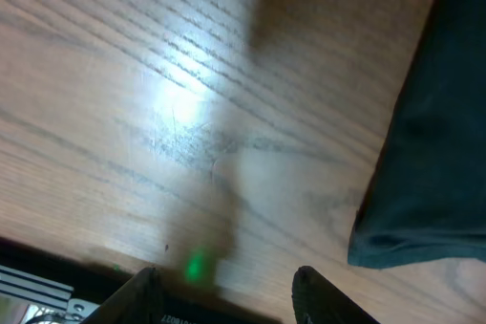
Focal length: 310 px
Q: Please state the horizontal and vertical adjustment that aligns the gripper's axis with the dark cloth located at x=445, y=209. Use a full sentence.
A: It's 13.1 cm right and 2.9 cm down in the gripper's frame.
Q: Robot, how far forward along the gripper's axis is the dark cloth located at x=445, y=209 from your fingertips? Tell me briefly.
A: 8.5 cm.
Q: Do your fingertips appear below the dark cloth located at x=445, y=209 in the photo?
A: Yes.
